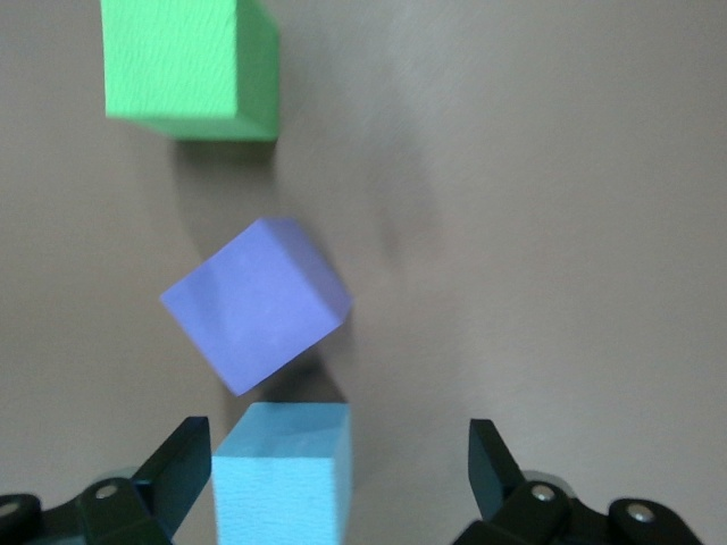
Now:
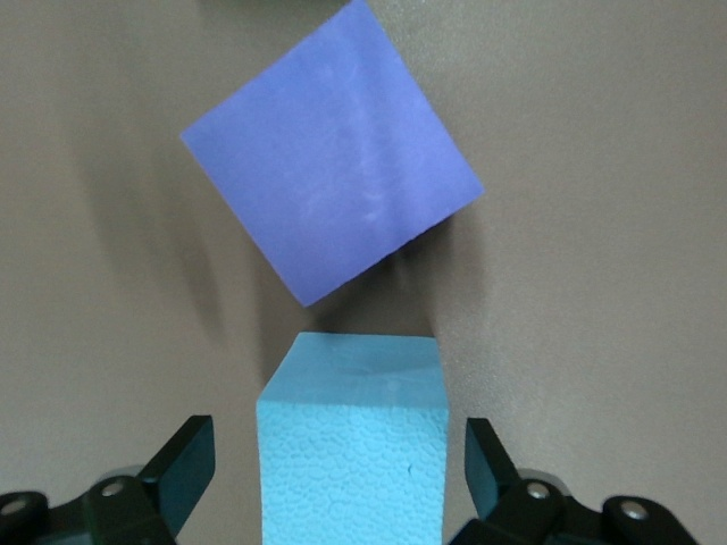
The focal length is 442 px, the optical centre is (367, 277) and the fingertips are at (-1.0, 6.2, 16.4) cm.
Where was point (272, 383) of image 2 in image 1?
[223, 443]
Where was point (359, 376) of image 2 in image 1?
[283, 436]
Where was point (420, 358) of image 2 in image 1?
[328, 420]
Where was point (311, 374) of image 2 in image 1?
[251, 435]
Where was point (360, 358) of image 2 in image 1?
[288, 422]
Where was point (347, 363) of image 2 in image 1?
[277, 426]
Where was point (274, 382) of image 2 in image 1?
[225, 442]
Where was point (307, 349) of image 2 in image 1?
[253, 416]
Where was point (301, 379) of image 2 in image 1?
[243, 440]
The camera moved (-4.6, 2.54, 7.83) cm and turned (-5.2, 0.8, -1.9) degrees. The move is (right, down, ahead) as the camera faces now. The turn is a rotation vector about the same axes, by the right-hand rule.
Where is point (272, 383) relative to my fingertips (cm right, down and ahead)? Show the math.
Match in image 1: (223, 443)
Lens distortion: small
Without the rotation = (223, 443) rotated by (5.2, -0.8, 1.9) degrees = (216, 394)
Disparity in x = 216 - 272 = -56 px
Pixels from centre = 216 - 367 = -151 px
Depth = (focal length * move right - pixels from centre * move ahead) / disparity = (442 * (-4.6) - (-151) * 7.83) / (-56) = (-2033.2 - (-1182.33)) / (-56) = -850.87 / (-56) = 15.2 cm
Right of the camera = (x - centre x) * depth / focal length = (272 - 367) * 15.2 / 442 = -3.3 cm
Down from the camera = (y - centre y) * depth / focal length = (383 - 277) * 15.2 / 442 = 3.6 cm
From the fingertips = (right, down, depth) - fingertips = (-3.3, 3.6, 15.2) - (-1.0, 6.2, 16.4) = (-2.3, -2.6, -1.2) cm
Between the fingers? no
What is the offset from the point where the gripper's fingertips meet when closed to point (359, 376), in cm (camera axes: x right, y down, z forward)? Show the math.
Match in image 1: (283, 436)
Lens distortion: small
Without the rotation = (283, 436) rotated by (5.2, -0.8, 1.9) degrees = (275, 390)
Disparity in x = 275 - 359 = -84 px
Pixels from centre = 275 - 367 = -92 px
Depth = (focal length * move right - pixels from centre * move ahead) / disparity = (442 * (-4.6) - (-92) * 7.83) / (-84) = (-2033.2 - (-720.36)) / (-84) = -1312.84 / (-84) = 15.6 cm
Right of the camera = (x - centre x) * depth / focal length = (359 - 367) * 15.6 / 442 = -0.3 cm
Down from the camera = (y - centre y) * depth / focal length = (376 - 277) * 15.6 / 442 = 3.5 cm
From the fingertips = (right, down, depth) - fingertips = (-0.3, 3.5, 15.6) - (-1.0, 6.2, 16.4) = (0.7, -2.7, -0.8) cm
Between the fingers? no
